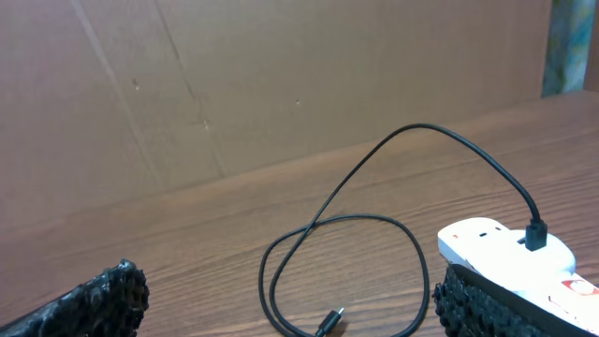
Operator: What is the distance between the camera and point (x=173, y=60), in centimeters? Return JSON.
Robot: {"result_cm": 57}
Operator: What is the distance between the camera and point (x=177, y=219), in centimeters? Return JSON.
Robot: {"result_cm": 54}
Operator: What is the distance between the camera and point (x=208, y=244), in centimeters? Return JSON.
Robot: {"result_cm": 45}
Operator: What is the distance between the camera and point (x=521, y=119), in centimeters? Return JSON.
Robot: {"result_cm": 55}
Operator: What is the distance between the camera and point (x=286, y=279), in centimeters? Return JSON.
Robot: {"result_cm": 35}
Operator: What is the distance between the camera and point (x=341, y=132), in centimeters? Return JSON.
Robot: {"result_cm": 63}
